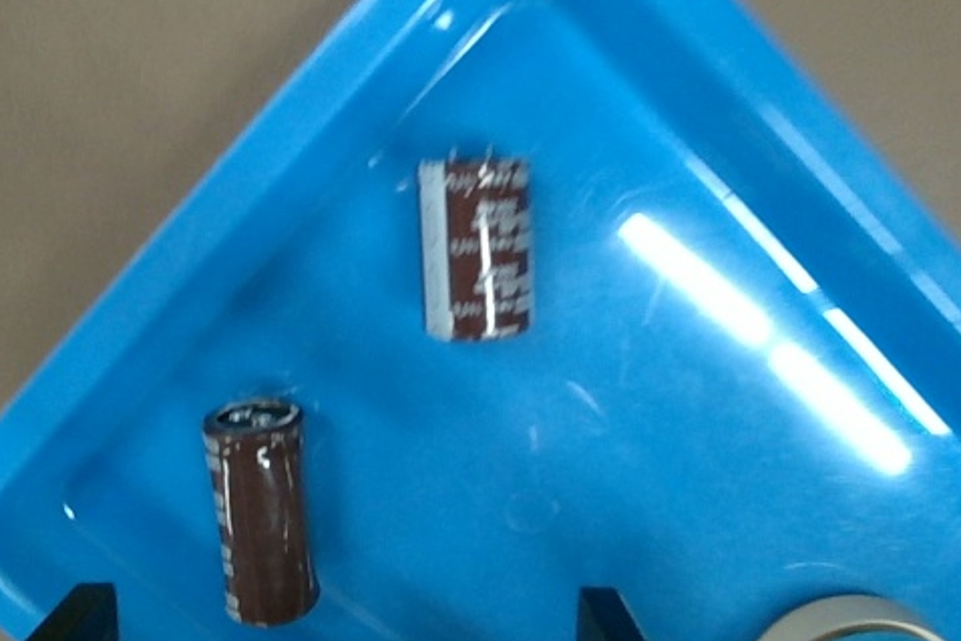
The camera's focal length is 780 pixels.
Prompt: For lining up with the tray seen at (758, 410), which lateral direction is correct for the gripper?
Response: right

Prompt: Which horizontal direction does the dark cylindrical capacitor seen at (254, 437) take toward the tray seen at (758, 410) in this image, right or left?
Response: right

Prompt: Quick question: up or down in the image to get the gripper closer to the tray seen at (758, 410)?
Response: up

